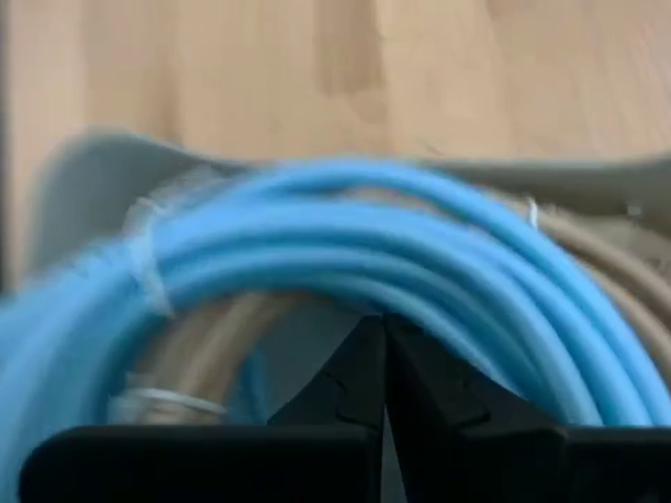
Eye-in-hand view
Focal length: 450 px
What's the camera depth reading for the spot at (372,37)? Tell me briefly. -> Somewhere near 19.4 cm.
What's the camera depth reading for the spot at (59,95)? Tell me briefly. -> Somewhere near 21.6 cm.
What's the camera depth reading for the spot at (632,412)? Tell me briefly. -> Somewhere near 7.5 cm.
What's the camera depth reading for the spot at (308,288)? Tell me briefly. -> Somewhere near 9.5 cm.
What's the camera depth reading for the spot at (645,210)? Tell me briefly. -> Somewhere near 11.9 cm.
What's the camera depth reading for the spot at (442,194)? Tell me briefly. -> Somewhere near 8.8 cm.
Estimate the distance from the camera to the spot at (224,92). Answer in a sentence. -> I'd say 20.2 cm.
